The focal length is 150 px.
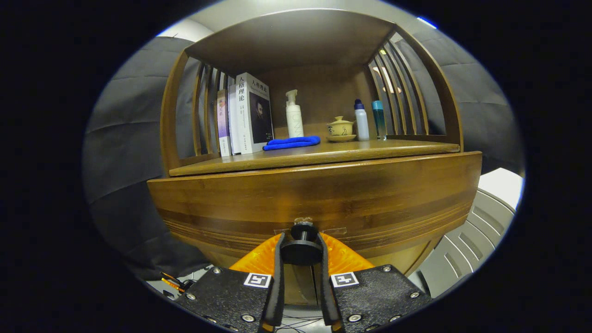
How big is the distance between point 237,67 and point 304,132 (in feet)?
1.307

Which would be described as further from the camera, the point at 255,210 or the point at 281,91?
the point at 281,91

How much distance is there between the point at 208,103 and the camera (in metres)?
0.344

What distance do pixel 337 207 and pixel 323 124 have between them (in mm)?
445

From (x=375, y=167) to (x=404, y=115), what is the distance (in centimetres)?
33.9

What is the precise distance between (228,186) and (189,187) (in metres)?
0.073

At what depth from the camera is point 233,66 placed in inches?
14.83

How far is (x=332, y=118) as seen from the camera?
0.507m

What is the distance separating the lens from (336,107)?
49.4 centimetres

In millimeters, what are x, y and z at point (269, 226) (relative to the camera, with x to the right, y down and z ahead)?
(-34, 69, 158)

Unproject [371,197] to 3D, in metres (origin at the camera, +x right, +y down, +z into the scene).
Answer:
(0.072, 0.029, 0.139)

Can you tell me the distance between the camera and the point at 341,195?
142 millimetres

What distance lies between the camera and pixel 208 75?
307 mm

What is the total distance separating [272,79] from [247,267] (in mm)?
643

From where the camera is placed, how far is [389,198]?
137mm

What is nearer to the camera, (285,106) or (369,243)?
(369,243)

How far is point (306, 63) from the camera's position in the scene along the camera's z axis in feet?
1.430

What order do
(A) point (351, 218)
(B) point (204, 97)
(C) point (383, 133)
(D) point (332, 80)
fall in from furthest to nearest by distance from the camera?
(D) point (332, 80), (C) point (383, 133), (B) point (204, 97), (A) point (351, 218)

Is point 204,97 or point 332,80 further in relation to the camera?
point 332,80

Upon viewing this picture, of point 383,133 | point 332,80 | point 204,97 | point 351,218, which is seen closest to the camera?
point 351,218

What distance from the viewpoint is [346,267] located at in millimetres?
76

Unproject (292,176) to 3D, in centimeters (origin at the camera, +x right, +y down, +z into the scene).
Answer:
(-0.7, 0.4, 14.5)

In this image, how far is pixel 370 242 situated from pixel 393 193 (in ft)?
0.245
